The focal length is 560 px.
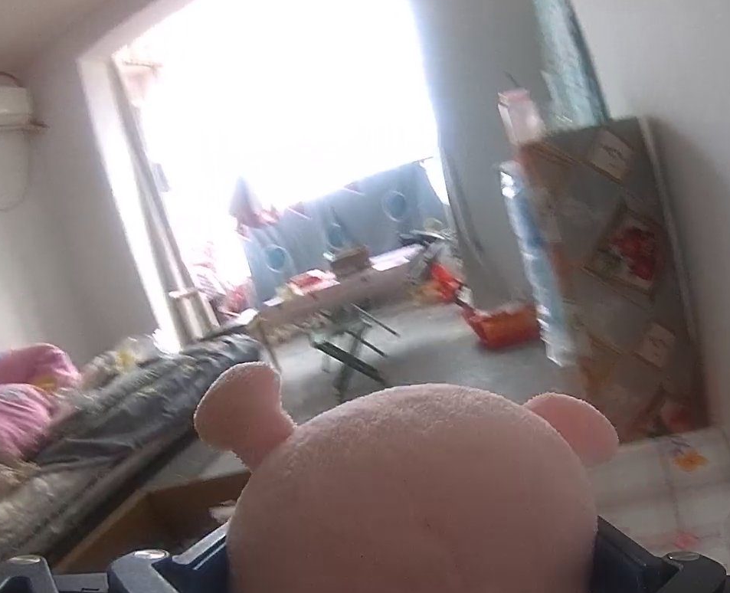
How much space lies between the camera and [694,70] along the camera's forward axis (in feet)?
1.560

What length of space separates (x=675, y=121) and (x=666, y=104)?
0.037 meters

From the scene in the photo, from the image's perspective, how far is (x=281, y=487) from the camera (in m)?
0.098

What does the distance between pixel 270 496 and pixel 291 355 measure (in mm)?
3472

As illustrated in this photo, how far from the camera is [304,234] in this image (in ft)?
13.807

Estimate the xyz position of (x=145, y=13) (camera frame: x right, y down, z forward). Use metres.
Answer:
(-1.297, -1.692, 2.908)

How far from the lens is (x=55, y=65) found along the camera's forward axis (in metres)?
3.080

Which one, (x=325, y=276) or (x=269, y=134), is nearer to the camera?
(x=325, y=276)

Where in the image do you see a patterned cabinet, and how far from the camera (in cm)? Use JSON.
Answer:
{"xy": [613, 280], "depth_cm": 75.8}

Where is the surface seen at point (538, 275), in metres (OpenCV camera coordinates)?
(0.344, -0.047, 1.115)

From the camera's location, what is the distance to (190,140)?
3976 mm

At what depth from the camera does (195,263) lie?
3.783m

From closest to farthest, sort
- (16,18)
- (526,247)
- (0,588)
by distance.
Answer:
(0,588) < (526,247) < (16,18)

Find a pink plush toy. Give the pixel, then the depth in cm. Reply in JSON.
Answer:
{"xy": [413, 532], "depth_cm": 8.9}

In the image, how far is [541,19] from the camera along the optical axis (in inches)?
76.12

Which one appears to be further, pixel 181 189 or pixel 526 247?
pixel 181 189

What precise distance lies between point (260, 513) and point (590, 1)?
43.87 inches

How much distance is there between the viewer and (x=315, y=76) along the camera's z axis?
146.60 inches

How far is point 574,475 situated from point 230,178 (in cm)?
408.4
